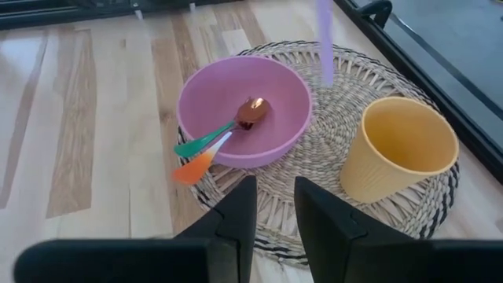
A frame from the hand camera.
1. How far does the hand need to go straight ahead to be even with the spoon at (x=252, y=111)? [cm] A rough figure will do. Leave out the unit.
23
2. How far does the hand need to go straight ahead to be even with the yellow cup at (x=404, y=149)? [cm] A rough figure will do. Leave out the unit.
15
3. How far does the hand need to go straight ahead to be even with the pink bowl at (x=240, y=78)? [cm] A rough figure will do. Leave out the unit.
25
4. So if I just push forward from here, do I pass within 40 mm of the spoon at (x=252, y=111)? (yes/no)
Yes.
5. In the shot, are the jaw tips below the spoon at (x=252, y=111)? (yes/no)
Yes.
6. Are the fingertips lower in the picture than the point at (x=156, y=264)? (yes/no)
No.
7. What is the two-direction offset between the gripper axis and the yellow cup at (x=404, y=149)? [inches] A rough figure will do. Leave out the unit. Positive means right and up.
6, -2
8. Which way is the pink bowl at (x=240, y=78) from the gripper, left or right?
left
